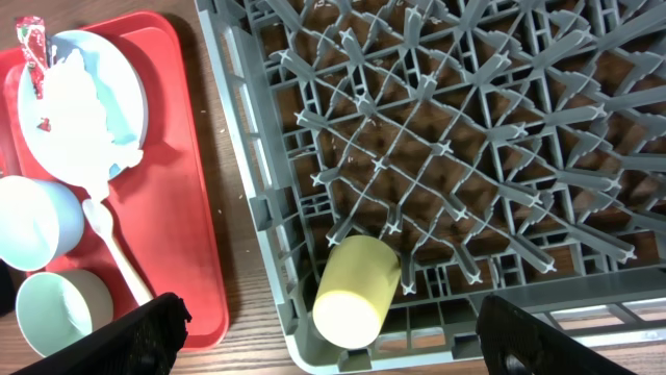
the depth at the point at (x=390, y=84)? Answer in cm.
33.8
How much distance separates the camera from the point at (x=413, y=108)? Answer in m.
0.339
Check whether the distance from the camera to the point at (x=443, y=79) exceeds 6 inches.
Yes.
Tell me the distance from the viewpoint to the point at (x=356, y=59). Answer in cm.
31.6
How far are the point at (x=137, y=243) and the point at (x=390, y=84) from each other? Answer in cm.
36.9
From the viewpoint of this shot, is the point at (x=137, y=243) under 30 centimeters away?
No.
